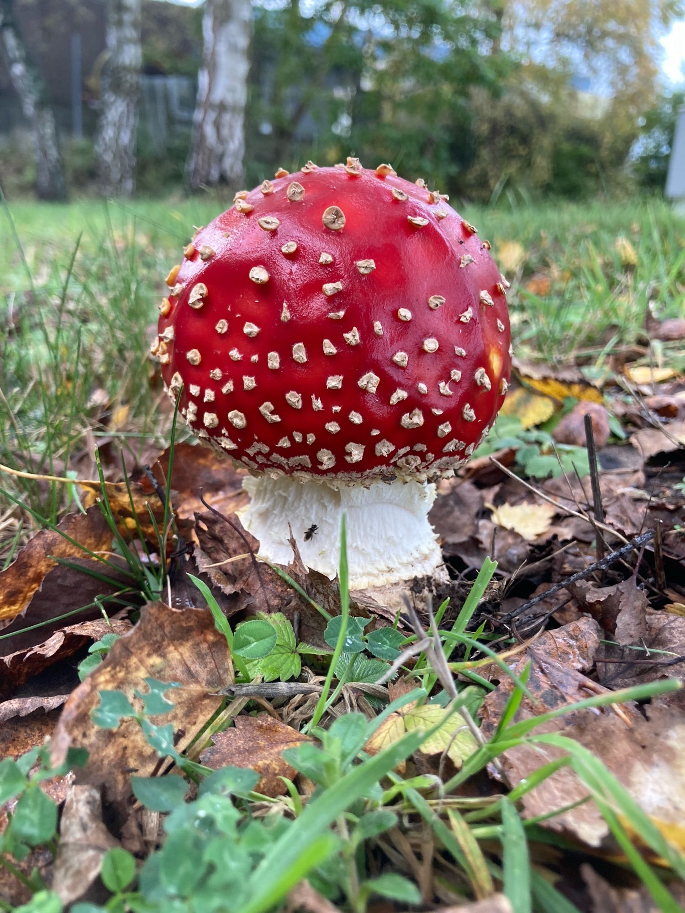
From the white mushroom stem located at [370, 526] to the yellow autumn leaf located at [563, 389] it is 4 inches.
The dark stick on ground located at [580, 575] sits 7 inches from the camera.
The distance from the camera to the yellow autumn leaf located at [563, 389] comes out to 11 inches.
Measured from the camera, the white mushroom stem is 8 inches away.
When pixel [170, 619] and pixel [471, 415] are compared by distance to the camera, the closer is pixel [170, 619].
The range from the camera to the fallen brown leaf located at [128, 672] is 6 inches.
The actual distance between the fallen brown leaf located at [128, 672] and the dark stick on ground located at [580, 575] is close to 4 inches.
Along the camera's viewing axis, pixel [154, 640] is 6 inches out.
